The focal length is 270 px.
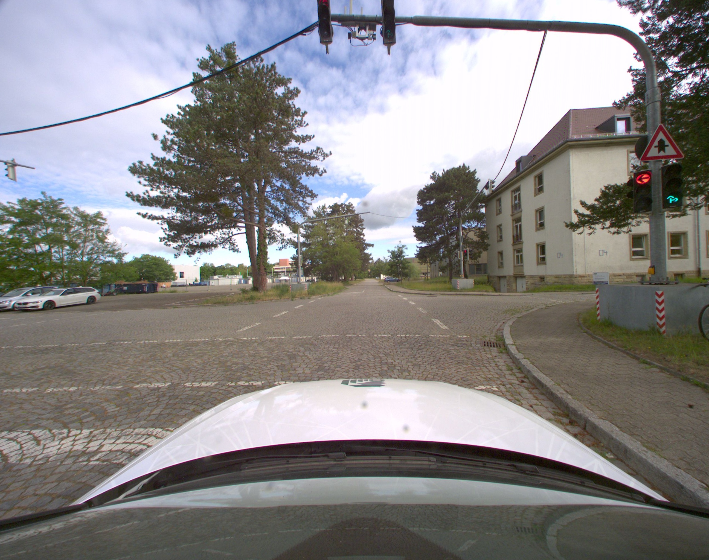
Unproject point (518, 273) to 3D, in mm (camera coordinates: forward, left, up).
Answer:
(30985, -18538, 546)

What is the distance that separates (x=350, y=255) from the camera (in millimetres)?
55777

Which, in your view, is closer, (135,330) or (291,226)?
(135,330)

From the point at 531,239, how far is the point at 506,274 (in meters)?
6.62

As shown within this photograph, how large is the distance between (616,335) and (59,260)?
3982cm

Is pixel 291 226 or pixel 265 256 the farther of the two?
pixel 291 226

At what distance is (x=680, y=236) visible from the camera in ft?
72.8

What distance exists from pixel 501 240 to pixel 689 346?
33.9 metres

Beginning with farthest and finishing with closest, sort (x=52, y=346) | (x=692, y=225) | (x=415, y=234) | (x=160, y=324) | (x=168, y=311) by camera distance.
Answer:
(x=415, y=234) → (x=692, y=225) → (x=168, y=311) → (x=160, y=324) → (x=52, y=346)

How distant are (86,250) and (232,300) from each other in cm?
2801

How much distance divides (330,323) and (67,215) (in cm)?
3350

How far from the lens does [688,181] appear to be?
7866 millimetres

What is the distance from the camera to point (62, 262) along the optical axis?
25.7 meters

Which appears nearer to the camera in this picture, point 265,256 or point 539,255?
point 265,256

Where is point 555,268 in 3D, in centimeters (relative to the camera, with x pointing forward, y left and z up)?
(2465, -1824, 94)

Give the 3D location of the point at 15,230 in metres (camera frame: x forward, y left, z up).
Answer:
(24.56, 31.83, 4.38)

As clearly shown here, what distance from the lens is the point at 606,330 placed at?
5.67m

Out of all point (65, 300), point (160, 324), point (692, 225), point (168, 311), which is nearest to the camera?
point (160, 324)

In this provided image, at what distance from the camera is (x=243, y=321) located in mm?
9740

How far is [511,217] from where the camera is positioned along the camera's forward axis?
3195 cm

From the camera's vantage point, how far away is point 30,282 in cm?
2379

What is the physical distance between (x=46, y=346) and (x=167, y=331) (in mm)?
2688

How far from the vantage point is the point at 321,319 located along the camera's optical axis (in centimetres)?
955
